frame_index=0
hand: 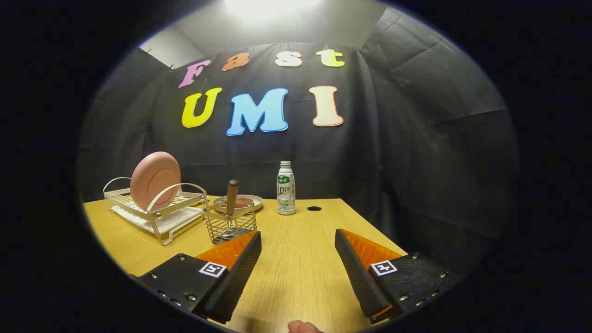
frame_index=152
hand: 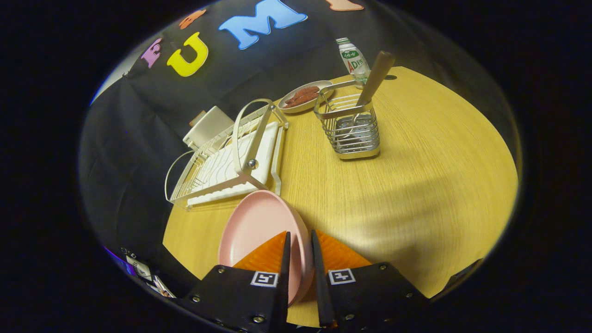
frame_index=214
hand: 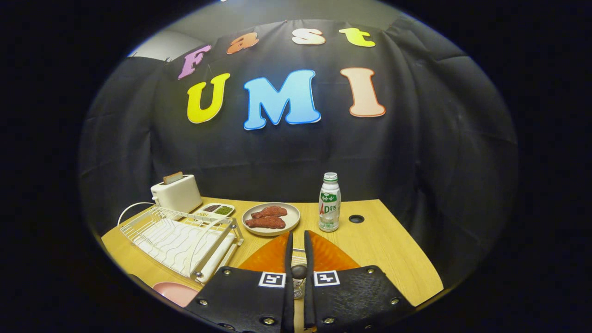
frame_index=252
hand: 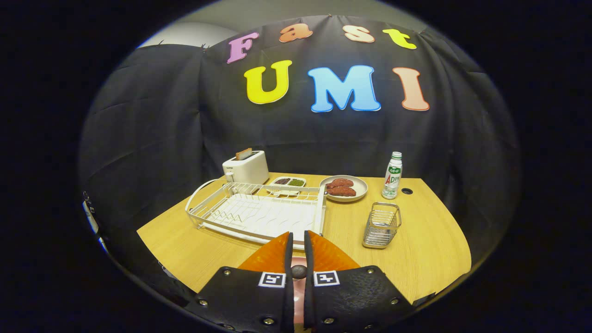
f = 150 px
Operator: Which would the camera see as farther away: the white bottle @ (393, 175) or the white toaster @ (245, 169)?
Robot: The white toaster
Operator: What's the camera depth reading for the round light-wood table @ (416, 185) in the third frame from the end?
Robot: Approximately 141 mm
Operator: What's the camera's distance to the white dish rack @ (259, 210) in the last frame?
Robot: Approximately 488 mm
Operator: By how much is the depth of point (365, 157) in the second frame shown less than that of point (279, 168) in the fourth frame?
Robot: 658 mm
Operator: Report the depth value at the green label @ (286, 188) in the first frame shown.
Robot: Approximately 473 mm
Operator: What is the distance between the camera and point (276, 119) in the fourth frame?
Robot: Approximately 772 mm
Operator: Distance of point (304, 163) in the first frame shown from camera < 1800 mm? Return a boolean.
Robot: True
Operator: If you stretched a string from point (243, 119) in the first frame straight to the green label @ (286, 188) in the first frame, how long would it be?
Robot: Approximately 535 mm
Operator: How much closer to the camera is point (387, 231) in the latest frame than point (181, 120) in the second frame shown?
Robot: 417 mm
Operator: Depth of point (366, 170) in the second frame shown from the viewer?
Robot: Approximately 194 mm
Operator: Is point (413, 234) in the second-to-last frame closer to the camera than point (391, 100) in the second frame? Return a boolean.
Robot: False
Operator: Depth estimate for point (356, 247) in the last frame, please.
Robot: Approximately 311 mm
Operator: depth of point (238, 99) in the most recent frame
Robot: Approximately 781 mm
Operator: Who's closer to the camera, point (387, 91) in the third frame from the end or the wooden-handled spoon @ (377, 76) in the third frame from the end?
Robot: The wooden-handled spoon @ (377, 76) in the third frame from the end
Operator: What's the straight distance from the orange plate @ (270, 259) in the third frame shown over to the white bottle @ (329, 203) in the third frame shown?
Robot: Approximately 305 mm
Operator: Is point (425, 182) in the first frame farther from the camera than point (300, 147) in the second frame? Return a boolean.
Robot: True
